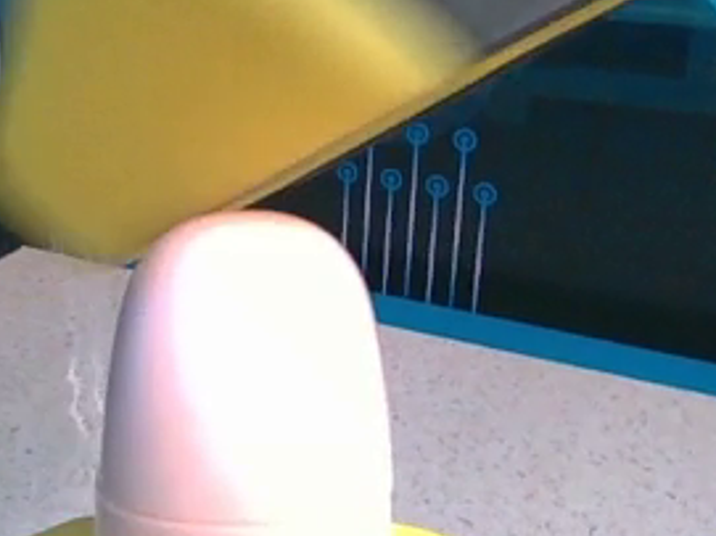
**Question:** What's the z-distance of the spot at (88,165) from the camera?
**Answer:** 8.5 centimeters

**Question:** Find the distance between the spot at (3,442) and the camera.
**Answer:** 59.7 centimeters

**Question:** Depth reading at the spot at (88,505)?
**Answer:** 54.8 centimeters

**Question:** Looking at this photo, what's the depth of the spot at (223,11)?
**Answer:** 7.5 centimeters

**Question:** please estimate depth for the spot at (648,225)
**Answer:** 74.3 centimeters

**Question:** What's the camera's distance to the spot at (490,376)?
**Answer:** 70.6 centimeters

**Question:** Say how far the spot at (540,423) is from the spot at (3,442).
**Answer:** 32.5 centimeters

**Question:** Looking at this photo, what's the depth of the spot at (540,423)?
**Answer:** 65.3 centimeters

